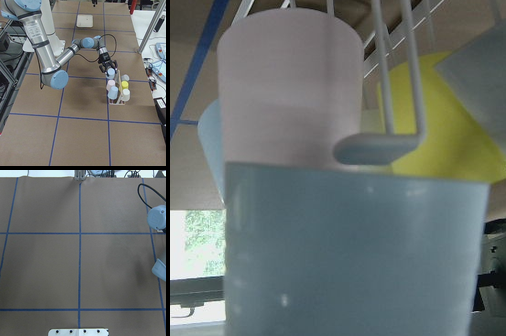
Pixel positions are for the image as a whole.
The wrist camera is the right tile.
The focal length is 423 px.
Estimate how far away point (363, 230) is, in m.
0.07
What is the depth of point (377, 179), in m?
0.07
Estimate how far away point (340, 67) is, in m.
0.18
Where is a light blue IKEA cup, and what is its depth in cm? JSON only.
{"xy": [351, 265], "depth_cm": 7.7}
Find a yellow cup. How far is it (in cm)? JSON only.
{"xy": [456, 136], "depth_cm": 21.5}
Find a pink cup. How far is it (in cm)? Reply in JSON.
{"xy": [291, 90], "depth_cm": 17.5}
